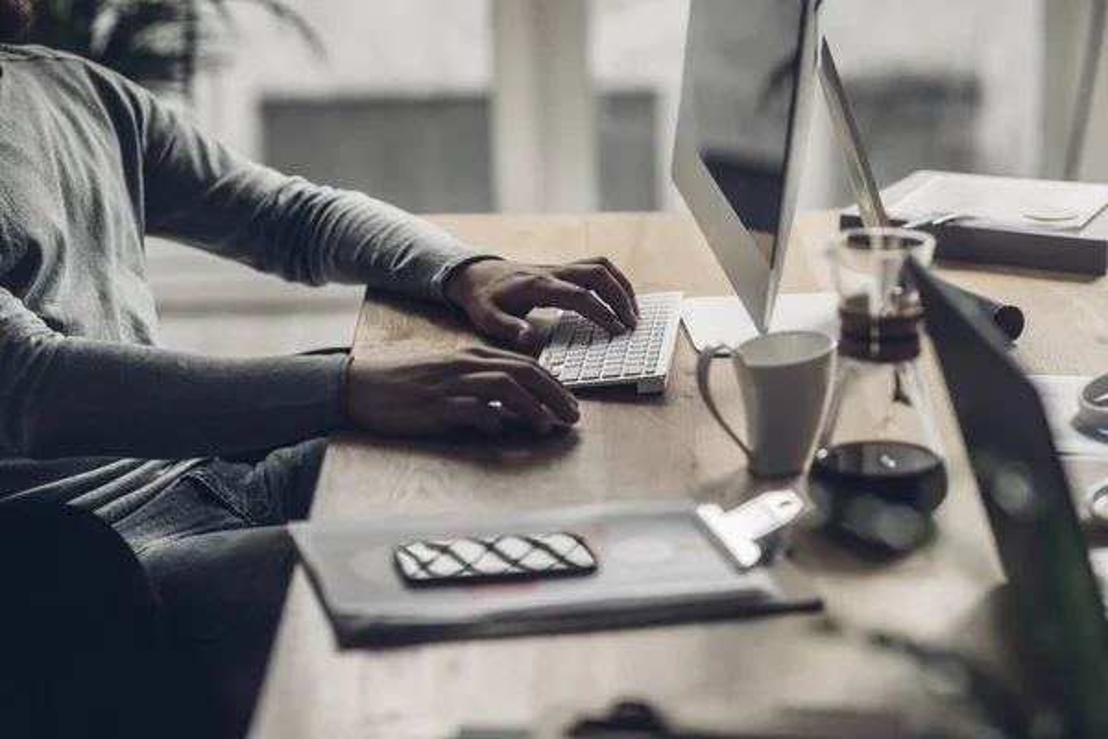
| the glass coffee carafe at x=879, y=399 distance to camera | 171.5 centimetres. |
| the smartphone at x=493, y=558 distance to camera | 167.3 centimetres. |
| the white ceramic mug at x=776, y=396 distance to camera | 180.4 centimetres. |
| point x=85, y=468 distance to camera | 217.0 centimetres. |
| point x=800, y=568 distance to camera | 167.5 centimetres. |
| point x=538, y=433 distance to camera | 192.9 centimetres. |
